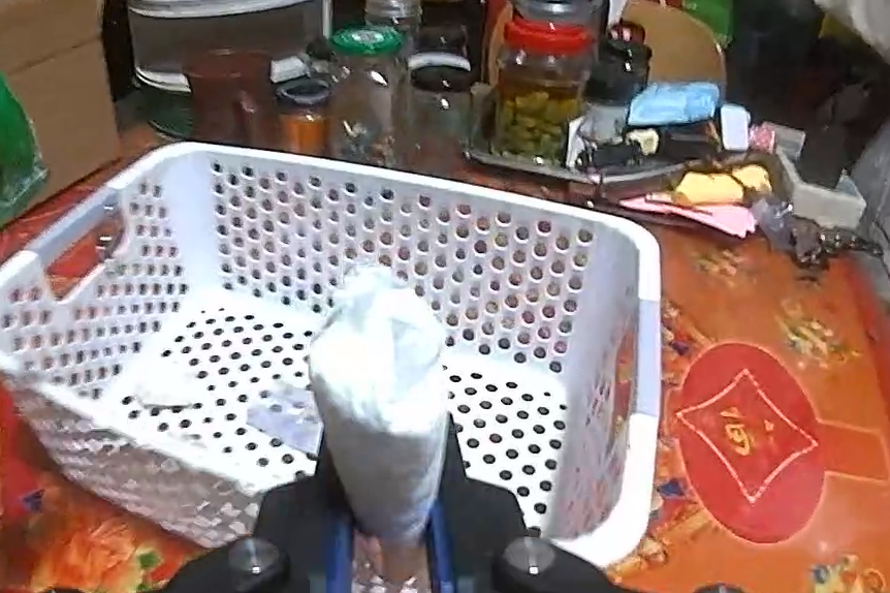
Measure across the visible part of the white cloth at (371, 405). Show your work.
Actual span ≈ 1.5 cm
Opposite edges: (318, 407), (446, 403)
Span in the image = sqrt((446 - 318)^2 + (407 - 403)^2) = 128 px
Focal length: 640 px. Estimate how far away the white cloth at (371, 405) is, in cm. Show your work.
Depth = focal length * actual span / span in the image = 640 * 1.5 / 128 = 7.5 cm
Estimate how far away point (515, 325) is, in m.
0.373
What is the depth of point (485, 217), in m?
0.348
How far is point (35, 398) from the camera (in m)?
0.244
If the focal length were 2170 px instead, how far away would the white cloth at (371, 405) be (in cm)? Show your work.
Depth = focal length * actual span / span in the image = 2170 * 1.5 / 128 = 25.4 cm
